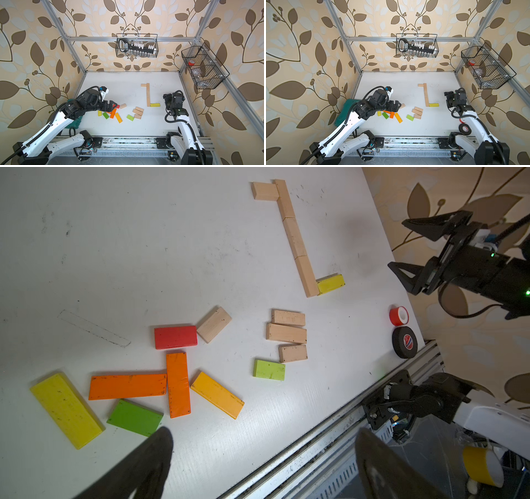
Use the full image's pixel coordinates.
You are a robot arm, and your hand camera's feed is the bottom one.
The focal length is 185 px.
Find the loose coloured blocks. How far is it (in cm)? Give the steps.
Pixel: (178, 383)
Edge pixels: (167, 385), (188, 384)
Apparent span = √((188 - 167)² + (385 - 384)²) = 21 px
Real span ≈ 3.1 cm
Depth = focal length × real span / apparent span = 185 × 3.1 / 21 = 27.3 cm
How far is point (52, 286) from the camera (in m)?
0.250
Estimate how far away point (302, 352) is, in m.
0.379
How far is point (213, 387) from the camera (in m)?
0.298
